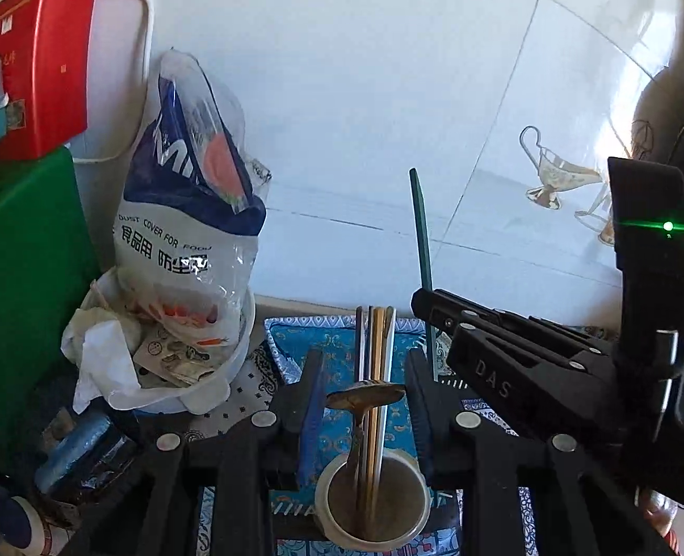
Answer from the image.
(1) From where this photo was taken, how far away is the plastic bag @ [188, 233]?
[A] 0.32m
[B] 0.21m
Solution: [B]
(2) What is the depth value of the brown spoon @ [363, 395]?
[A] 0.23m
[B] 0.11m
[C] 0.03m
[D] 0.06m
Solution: [B]
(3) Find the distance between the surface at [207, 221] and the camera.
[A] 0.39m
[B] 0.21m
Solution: [B]
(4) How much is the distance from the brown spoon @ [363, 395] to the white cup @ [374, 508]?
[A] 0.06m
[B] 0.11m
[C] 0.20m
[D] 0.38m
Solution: [C]
